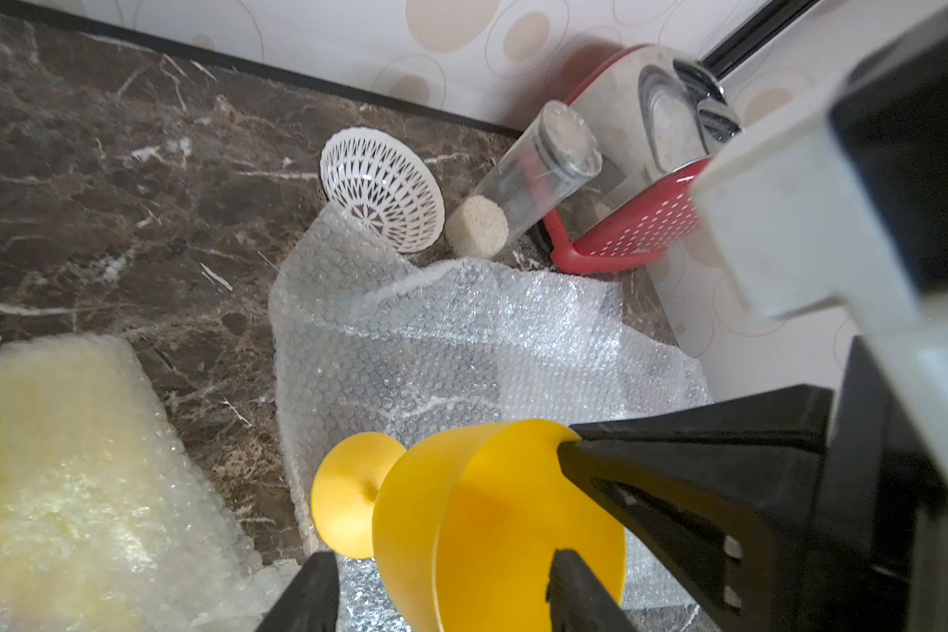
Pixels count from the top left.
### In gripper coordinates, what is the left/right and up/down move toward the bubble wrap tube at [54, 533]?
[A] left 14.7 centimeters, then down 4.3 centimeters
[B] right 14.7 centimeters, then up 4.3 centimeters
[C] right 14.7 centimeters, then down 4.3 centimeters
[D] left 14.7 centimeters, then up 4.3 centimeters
A

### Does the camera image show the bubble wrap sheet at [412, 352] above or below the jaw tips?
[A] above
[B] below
A

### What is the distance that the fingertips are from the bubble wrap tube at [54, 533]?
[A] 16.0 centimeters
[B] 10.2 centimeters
A

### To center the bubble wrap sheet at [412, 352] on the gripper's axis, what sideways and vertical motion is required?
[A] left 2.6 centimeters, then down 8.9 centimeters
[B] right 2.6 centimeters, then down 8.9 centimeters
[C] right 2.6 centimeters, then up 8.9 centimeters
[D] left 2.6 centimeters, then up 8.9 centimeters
A

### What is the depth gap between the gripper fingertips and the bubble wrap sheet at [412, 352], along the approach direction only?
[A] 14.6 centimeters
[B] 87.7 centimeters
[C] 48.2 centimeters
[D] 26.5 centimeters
D

